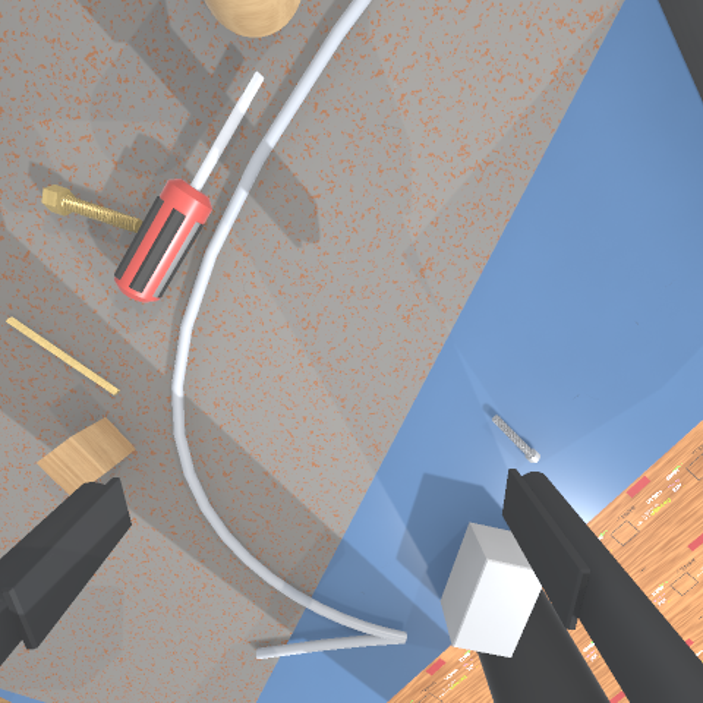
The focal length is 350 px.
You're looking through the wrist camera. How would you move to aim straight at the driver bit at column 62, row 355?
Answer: left by 11.9 cm / up by 2.3 cm
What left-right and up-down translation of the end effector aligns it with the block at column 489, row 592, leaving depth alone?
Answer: right by 7.3 cm / down by 8.4 cm
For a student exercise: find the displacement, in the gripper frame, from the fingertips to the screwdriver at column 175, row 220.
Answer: left by 5.5 cm / up by 7.8 cm / forward by 5.5 cm
